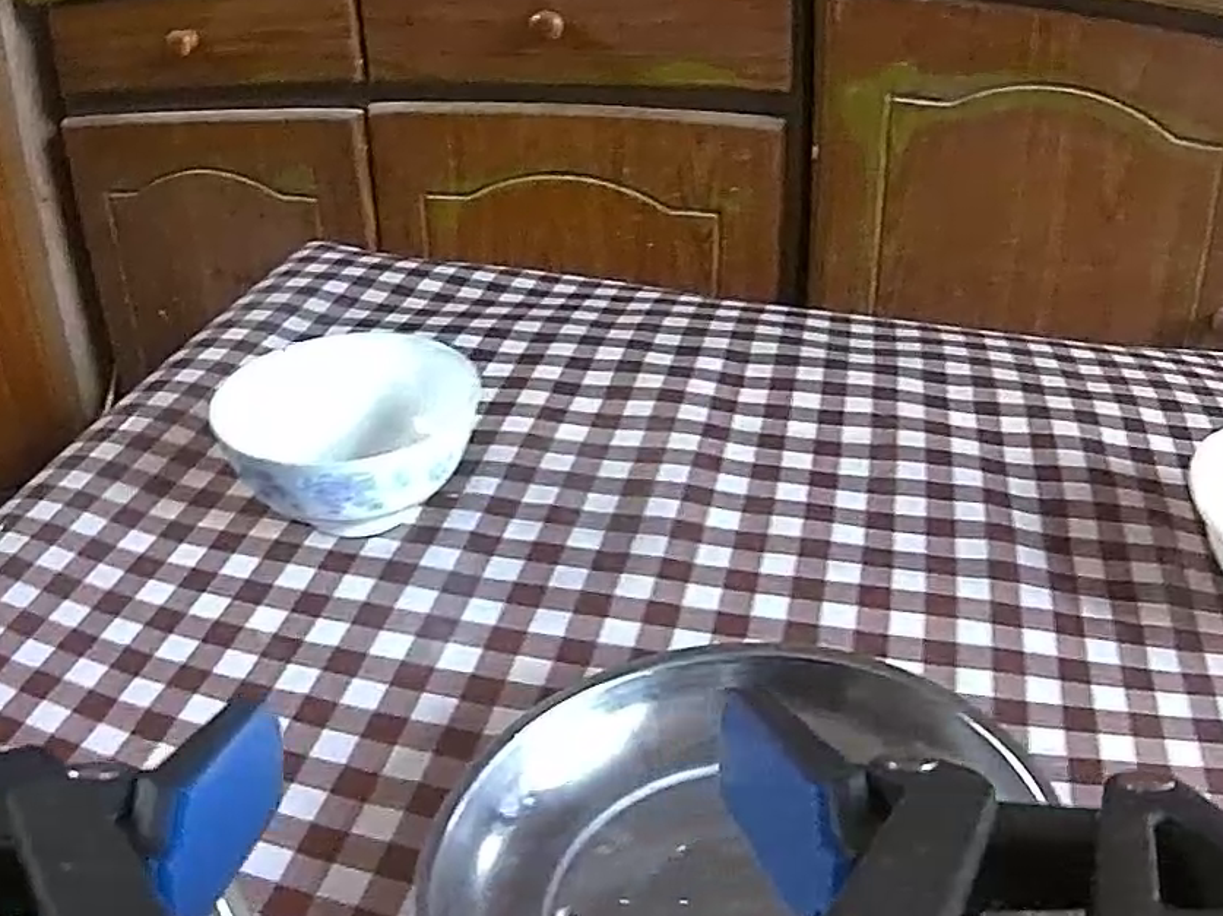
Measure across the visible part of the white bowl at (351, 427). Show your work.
Actual size: about 12.2 cm
Edge pixels: (214, 433), (469, 433)
Apparent size = 469 - 214 = 255 px
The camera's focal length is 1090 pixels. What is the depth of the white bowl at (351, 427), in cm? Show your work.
Distance from the camera = focal length * actual size / apparent size = 1090 * 12.2 / 255 = 52.1 cm
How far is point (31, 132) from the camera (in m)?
1.061
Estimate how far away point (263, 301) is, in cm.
76.0
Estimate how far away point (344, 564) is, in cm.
50.9
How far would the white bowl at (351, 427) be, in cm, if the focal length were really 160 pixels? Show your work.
Distance from the camera = focal length * actual size / apparent size = 160 * 12.2 / 255 = 7.7 cm
